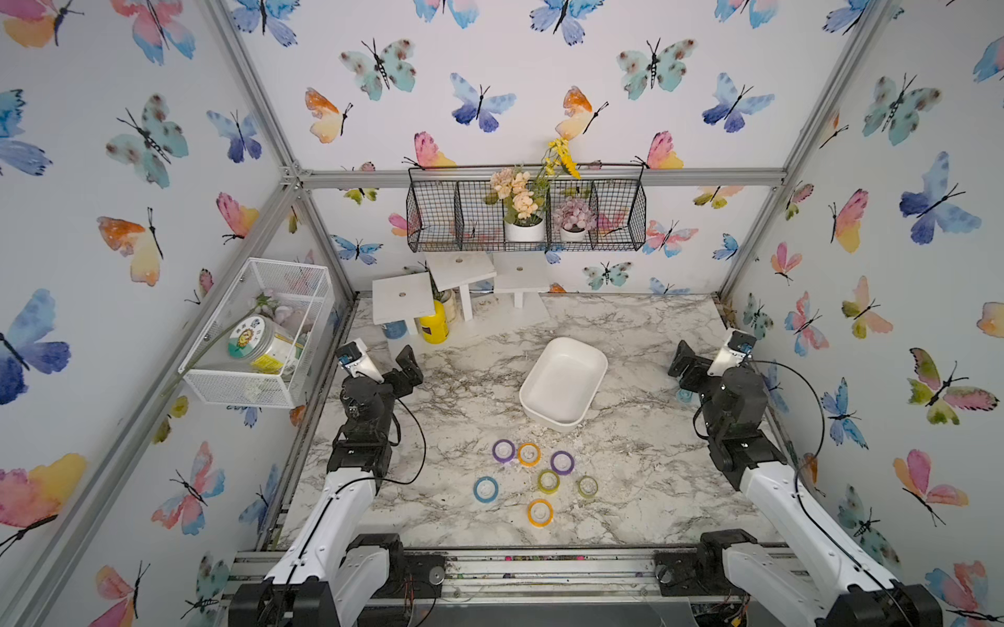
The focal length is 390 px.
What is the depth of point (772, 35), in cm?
75.8
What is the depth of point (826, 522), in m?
0.479
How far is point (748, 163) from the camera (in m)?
0.949
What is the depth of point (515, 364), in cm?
107.7
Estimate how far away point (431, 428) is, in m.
0.955
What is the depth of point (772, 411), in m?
1.016
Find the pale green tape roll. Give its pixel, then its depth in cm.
(588, 485), 86.4 cm
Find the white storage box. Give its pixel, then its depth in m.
(561, 389), 1.024 m
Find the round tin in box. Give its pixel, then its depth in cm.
(254, 337), 64.2 cm
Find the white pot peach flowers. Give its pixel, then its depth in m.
(522, 195), 0.822 m
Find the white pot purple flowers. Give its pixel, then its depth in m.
(574, 217), 0.889 m
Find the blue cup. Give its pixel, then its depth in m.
(397, 329), 1.077 m
